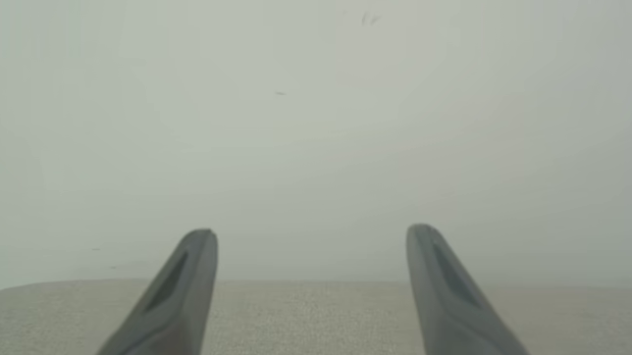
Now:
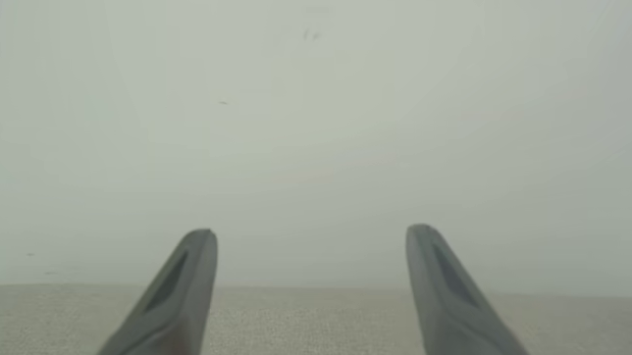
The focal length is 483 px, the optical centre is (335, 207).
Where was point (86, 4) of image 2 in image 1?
[145, 0]
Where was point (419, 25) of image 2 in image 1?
[485, 5]
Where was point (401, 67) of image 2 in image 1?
[466, 49]
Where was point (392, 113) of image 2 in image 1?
[456, 98]
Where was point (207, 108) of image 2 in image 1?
[265, 100]
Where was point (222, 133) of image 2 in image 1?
[280, 126]
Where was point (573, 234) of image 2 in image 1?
out of view
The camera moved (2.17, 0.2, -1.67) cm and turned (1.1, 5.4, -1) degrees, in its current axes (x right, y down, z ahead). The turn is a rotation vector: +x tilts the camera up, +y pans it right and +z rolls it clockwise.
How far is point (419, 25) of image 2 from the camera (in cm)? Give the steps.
Same point in image 1: (485, 5)
Lens distortion: small
Without the rotation = (485, 5) rotated by (-1.1, -5.4, 1) degrees = (439, 23)
Shift in x = 439 - 419 = 20 px
Pixels from centre = 439 - 335 = 104 px
Depth = (focal length · move right - pixels from centre · move ahead) / shift = (483 · 2.17 - 104 · (-1.67)) / 20 = (1048.11 - (-173.68)) / 20 = 1221.79 / 20 = 61.1 cm
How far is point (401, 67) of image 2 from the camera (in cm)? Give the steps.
Same point in image 1: (466, 49)
Lens distortion: small
Without the rotation = (466, 49) rotated by (-1.1, -5.4, 1) degrees = (420, 64)
Shift in x = 420 - 401 = 19 px
Pixels from centre = 420 - 335 = 85 px
Depth = (focal length · move right - pixels from centre · move ahead) / shift = (483 · 2.17 - 85 · (-1.67)) / 19 = (1048.11 - (-141.95)) / 19 = 1190.06 / 19 = 62.6 cm
